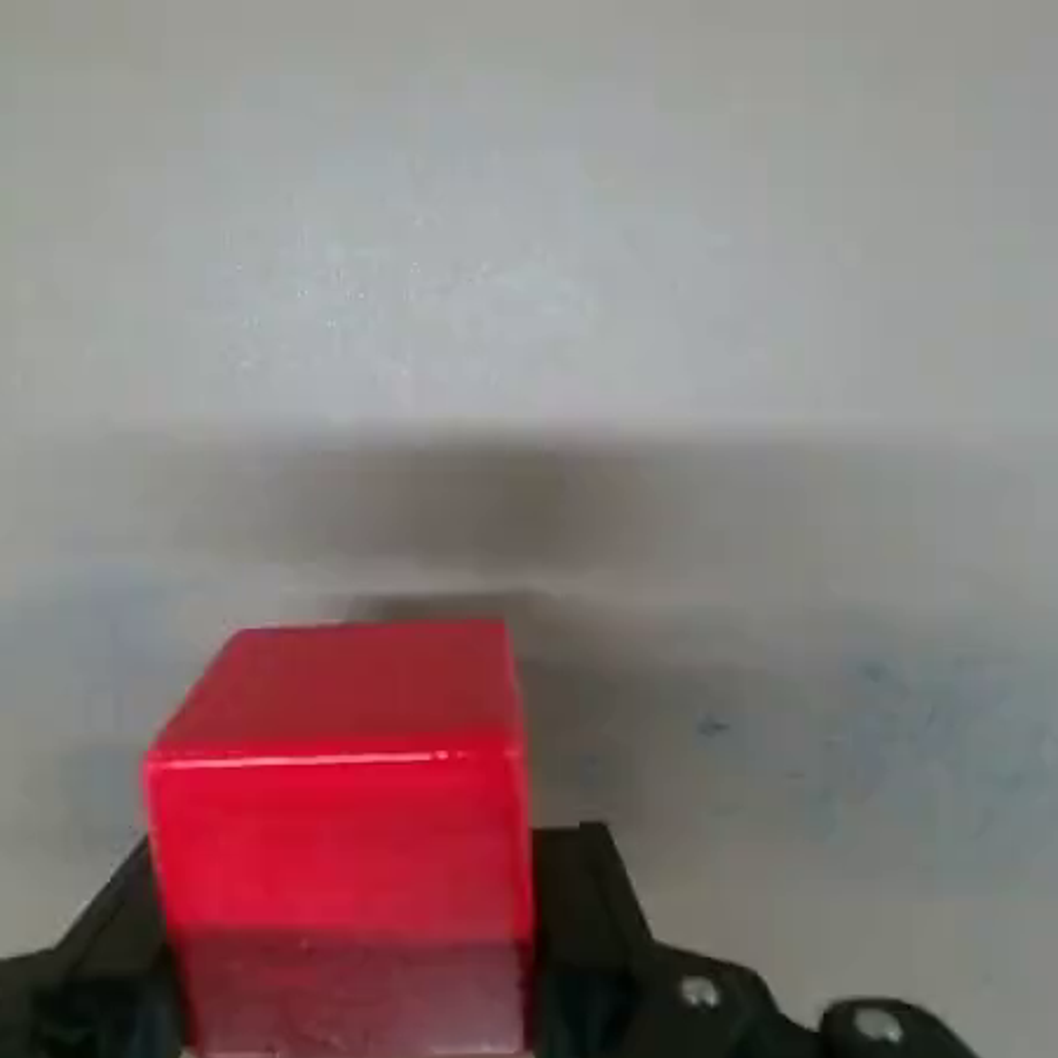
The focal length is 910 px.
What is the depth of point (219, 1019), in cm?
11.6
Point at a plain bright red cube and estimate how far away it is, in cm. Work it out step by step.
Position in the image: (338, 791)
Endpoints: (153, 850), (528, 834)
Size in the image = √((528 - 153)² + (850 - 834)²) = 375 px
Physical size ≈ 4.6 cm
Distance from the camera = focal length · physical size / size in the image = 910 · 4.6 / 375 = 11.2 cm
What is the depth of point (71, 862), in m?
0.24
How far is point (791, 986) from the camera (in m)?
0.23
